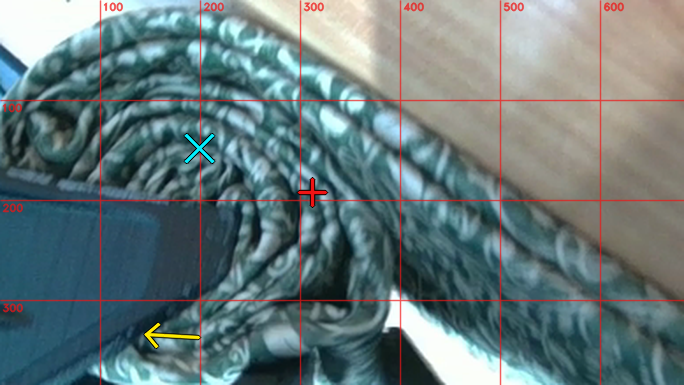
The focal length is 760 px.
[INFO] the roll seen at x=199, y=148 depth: 12.5 cm.
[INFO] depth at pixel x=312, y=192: 11.9 cm.
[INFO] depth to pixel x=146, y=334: 12.2 cm.
